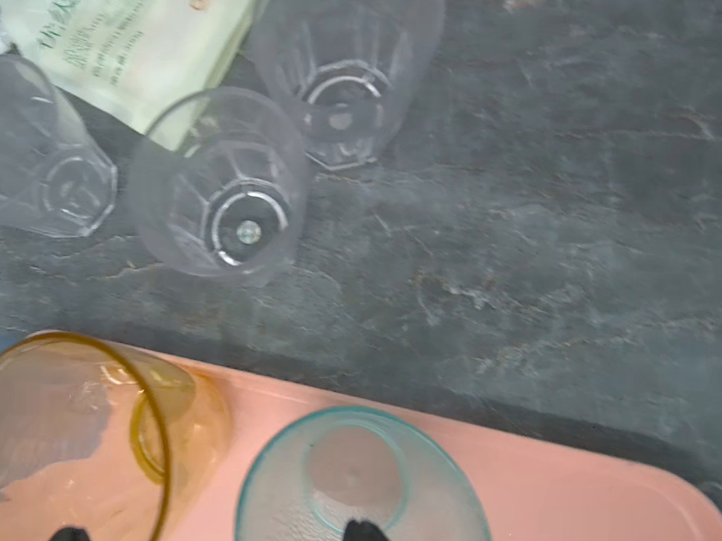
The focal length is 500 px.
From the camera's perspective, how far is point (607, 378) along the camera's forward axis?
0.294 metres

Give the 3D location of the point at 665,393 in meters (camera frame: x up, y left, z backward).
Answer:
(-0.055, -0.137, -0.294)

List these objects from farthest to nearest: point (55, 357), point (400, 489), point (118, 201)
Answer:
point (118, 201) > point (400, 489) > point (55, 357)

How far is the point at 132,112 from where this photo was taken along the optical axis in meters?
0.307

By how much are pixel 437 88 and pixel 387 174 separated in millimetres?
56

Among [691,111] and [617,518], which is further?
[691,111]

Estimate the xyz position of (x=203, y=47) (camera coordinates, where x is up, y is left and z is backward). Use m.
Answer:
(0.135, 0.100, -0.304)

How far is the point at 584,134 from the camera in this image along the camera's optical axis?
0.316 metres

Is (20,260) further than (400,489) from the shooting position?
Yes

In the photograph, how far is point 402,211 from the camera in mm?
307

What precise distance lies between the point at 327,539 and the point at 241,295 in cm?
15.8

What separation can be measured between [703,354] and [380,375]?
0.487 ft

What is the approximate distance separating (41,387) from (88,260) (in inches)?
6.47

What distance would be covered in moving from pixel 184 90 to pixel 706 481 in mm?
330

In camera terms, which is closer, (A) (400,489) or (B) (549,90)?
(A) (400,489)

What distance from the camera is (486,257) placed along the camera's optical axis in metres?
0.303

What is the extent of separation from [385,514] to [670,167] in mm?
238

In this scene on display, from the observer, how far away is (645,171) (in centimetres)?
31.3

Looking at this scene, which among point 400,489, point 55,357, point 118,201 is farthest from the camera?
point 118,201

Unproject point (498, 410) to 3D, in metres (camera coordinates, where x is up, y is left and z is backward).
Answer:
(-0.067, -0.065, -0.290)

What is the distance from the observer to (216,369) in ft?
0.900

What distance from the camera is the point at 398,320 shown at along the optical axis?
0.296 m

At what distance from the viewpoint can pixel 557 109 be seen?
318 mm
